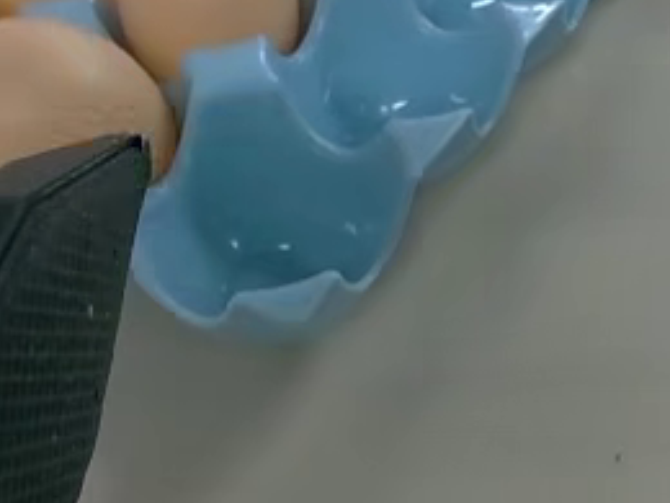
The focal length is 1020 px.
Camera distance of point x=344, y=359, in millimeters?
Approximately 186 mm.

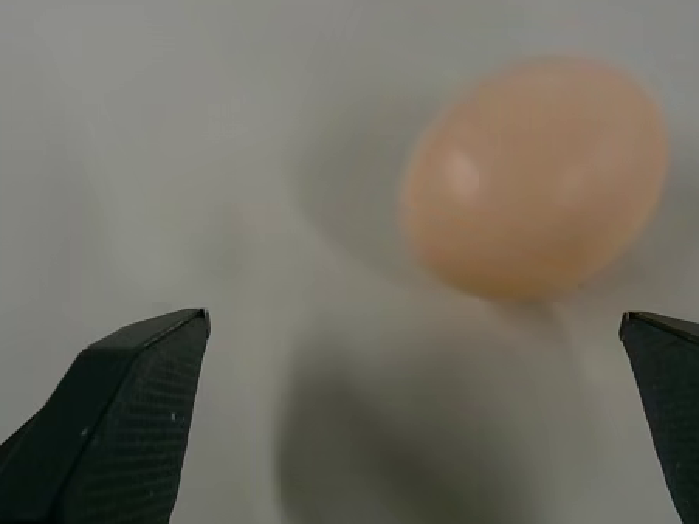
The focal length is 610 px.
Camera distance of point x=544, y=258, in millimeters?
Approximately 110 mm.

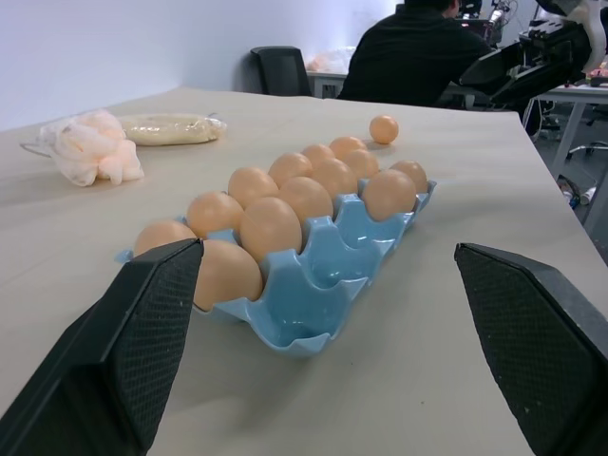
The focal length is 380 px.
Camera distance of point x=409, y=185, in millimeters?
Approximately 279 mm.

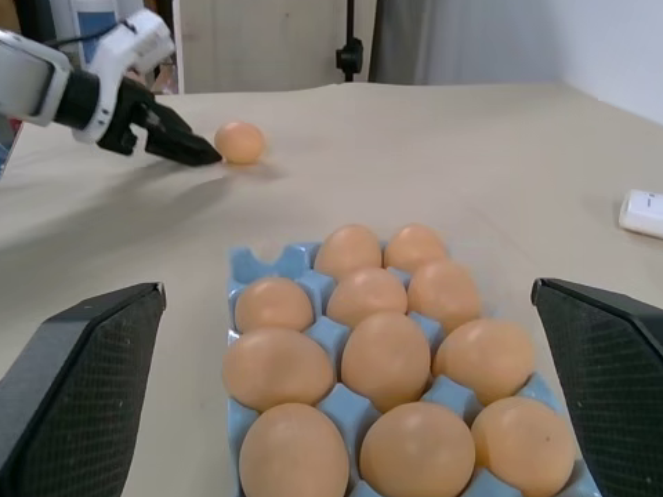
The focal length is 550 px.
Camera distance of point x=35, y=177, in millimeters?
Approximately 502 mm.

